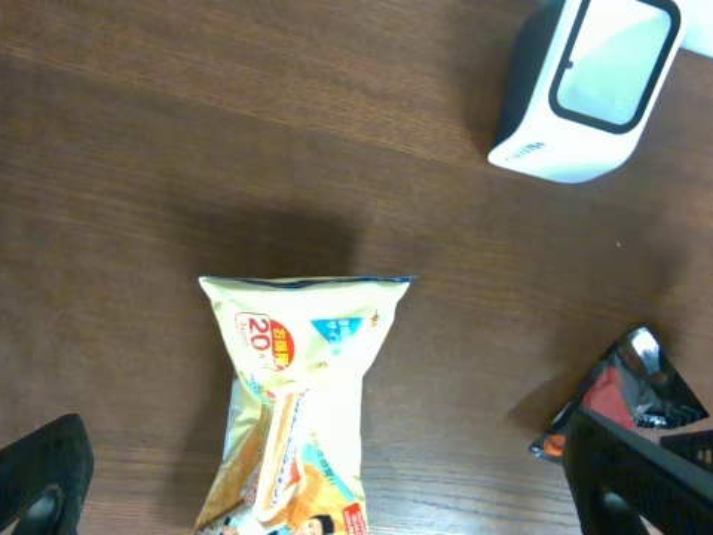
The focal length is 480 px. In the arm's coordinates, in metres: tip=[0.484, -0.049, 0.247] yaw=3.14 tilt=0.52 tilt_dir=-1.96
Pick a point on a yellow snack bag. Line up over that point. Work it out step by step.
Yellow snack bag: pixel (305, 326)
Spot straight below the gripper: (262, 335)
Error right in the image ≈ 0.025 m
Error up in the image ≈ 0.004 m
Image right, in the arm's axes = (cos(yaw), sin(yaw)) = (cos(3.14), sin(3.14)) = (-1.000, 0.002)
Image up, in the arm's axes = (-sin(yaw), cos(yaw)) = (-0.002, -1.000)
Move = error right × image right + error up × image up = 0.025 × (-1.000, 0.002) + 0.004 × (-0.002, -1.000) = (-0.025, -0.004) m
Goal = tip + move = (0.484, -0.049) + (-0.025, -0.004) = (0.459, -0.053) m
Length of the move = √((-0.025)² + (-0.004)²) = 0.025 m
Already lined up (within 0.02 m)? 0.025 ≥ 0.02, so no
